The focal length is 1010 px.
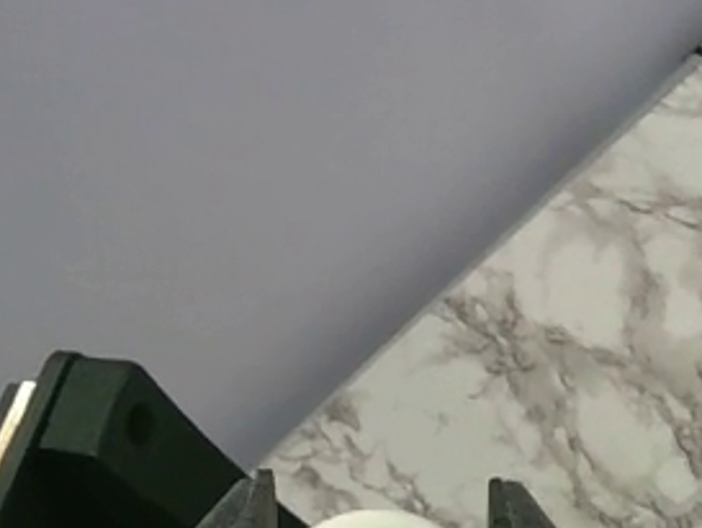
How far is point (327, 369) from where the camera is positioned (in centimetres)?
80.5

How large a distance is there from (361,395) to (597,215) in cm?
22.7

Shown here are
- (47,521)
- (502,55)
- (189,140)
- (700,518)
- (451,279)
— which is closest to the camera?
(47,521)

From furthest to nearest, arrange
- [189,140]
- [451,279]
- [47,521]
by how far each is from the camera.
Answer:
[451,279] > [189,140] > [47,521]

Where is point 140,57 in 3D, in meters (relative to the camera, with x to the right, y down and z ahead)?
(-0.123, -0.119, 0.622)

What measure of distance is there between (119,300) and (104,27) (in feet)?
0.579

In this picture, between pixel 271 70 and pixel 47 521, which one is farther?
pixel 271 70

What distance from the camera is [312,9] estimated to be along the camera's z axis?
26.31 inches

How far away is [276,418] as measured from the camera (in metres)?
0.799

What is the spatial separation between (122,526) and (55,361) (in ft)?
0.115

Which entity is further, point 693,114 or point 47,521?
point 693,114

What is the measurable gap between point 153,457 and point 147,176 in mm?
485

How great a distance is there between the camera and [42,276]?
64.6 centimetres

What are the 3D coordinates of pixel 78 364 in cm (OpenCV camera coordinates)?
(-5.0, 1.9, 18.8)

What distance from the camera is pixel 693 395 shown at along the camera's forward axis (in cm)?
63.4

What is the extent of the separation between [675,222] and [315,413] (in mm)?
306

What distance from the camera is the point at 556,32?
0.784 metres

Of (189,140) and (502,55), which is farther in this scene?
(502,55)

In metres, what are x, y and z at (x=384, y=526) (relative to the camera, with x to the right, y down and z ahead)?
(0.004, 0.032, 0.120)

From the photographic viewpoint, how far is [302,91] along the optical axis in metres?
0.689

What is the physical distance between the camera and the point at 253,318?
0.745 meters

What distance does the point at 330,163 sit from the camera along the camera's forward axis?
0.726 metres

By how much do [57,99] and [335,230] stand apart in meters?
0.225
